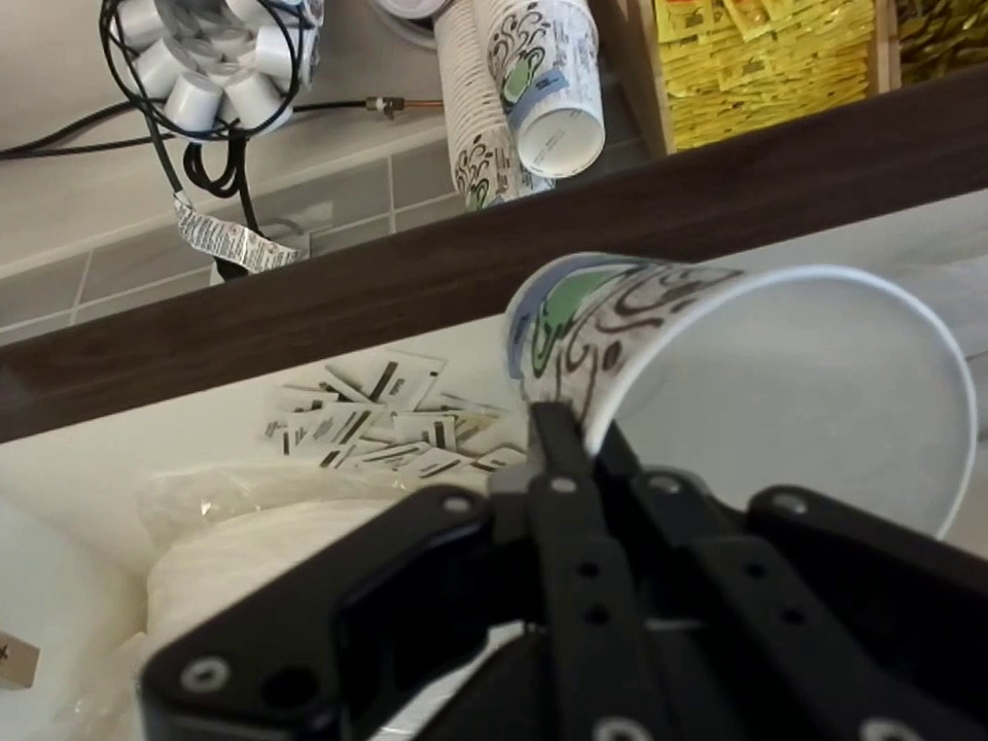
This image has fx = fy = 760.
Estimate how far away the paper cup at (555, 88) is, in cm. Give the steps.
Actual size ≈ 6.9 cm
Edges: (501, 93), (600, 84)
Size in the image = √((600 − 501)² + (93 − 84)²) = 99 px
Distance from the camera = focal length × actual size ÷ size in the image = 760 × 6.9 ÷ 99 = 53.0 cm
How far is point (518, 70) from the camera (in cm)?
52.9
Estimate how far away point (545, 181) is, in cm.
55.3
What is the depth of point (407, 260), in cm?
30.2
